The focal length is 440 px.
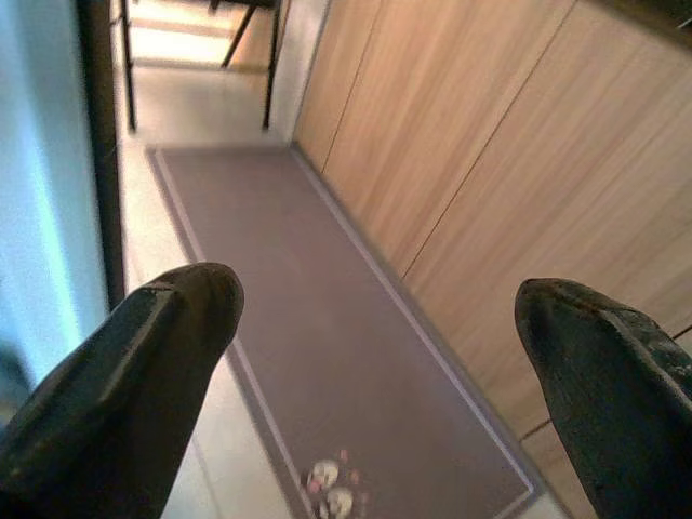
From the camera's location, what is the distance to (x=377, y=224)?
1233 millimetres

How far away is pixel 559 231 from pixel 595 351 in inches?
32.48

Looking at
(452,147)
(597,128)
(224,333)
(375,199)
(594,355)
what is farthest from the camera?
(375,199)

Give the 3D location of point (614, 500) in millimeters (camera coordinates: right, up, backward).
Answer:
(43, -39, -70)

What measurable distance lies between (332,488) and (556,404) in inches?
31.96

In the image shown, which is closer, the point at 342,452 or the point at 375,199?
the point at 342,452

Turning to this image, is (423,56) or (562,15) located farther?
(423,56)

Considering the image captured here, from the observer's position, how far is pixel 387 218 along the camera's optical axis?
1194 millimetres

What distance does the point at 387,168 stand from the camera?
3.780ft

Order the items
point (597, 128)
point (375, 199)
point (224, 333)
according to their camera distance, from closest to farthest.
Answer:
point (224, 333) < point (597, 128) < point (375, 199)

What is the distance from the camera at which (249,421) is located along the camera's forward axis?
811 mm

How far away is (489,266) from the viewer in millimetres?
957

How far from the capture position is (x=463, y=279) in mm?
1024

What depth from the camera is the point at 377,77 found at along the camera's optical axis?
3.643 ft

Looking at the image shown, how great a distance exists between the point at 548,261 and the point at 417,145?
1.340 ft

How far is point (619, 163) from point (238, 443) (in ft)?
2.638

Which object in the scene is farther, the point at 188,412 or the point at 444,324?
the point at 444,324

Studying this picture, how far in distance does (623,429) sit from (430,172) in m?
1.005

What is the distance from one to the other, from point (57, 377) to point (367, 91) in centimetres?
118.8

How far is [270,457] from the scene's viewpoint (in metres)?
0.787

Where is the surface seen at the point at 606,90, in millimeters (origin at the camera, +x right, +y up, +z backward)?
(418, 265, -700)

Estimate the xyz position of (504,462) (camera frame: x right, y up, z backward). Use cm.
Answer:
(32.7, -42.8, -90.2)

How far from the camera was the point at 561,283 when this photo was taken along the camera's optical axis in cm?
8.9
